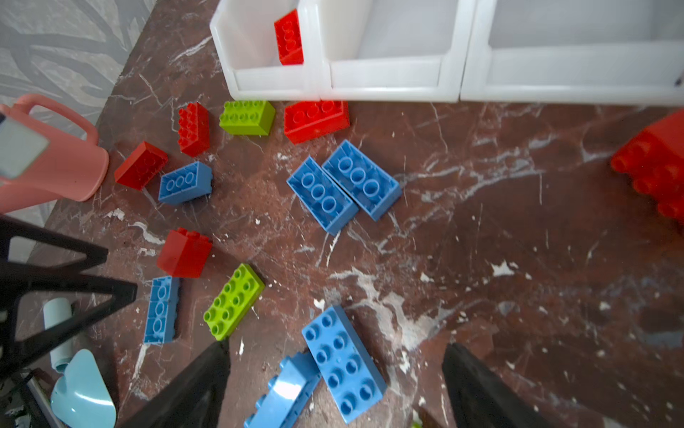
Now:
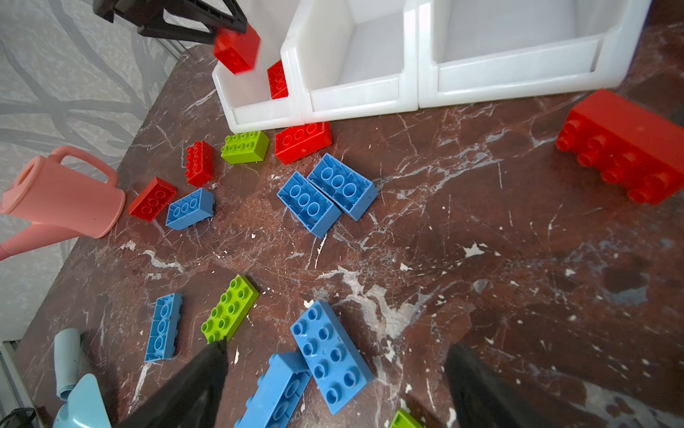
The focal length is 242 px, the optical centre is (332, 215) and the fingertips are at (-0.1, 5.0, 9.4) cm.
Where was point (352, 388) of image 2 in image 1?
[368, 402]
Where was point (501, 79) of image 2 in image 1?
[564, 79]
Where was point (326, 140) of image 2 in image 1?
[343, 122]
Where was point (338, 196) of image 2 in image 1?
[357, 192]
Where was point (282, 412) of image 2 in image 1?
[292, 412]
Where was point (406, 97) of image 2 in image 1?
[447, 85]
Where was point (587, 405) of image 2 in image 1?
out of view
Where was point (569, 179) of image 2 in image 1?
[618, 204]
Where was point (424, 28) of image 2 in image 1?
[484, 3]
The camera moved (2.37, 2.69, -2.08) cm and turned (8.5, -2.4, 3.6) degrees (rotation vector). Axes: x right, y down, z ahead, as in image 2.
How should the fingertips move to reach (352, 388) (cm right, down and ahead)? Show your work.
Match in image 1: (368, 402)
Lens distortion: small
With the camera's turn undone = (368, 402) rotated by (-8.5, 2.4, -3.6) degrees = (399, 466)
Parallax in y = 466 − 388 = 78 px
Pixels from centre = 466 − 215 = 251 px
Depth = (focal length × move down − pixels from centre × move ahead) / parallax = (242 × 2.69 − 251 × (-2.08)) / 78 = (650.98 − (-522.08)) / 78 = 1173.06 / 78 = 15.0 cm
Right of the camera ≈ 1.3 cm
Down from the camera ≈ 10.1 cm
From the fingertips = (right, down, depth) − fingertips = (1.3, 10.1, 15.0) − (-0.1, 5.0, 9.4) = (1.4, 5.1, 5.6) cm
Between the fingers? no
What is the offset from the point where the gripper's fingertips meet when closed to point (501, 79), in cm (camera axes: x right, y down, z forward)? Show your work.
Match in image 1: (564, 79)
Lens distortion: small
With the camera's turn undone = (564, 79) rotated by (-8.5, 2.4, -3.6) degrees = (558, 105)
Parallax in x = 558 − 501 = 57 px
Pixels from centre = 558 − 332 = 226 px
Depth = (focal length × move right − pixels from centre × move ahead) / parallax = (242 × 2.37 − 226 × (-2.08)) / 57 = (573.54 − (-470.08)) / 57 = 1043.62 / 57 = 18.3 cm
Right of the camera ≈ 12.8 cm
Down from the camera ≈ -9.7 cm
From the fingertips = (right, down, depth) − fingertips = (12.8, -9.7, 18.3) − (-0.1, 5.0, 9.4) = (12.9, -14.7, 8.9) cm
Between the fingers? no
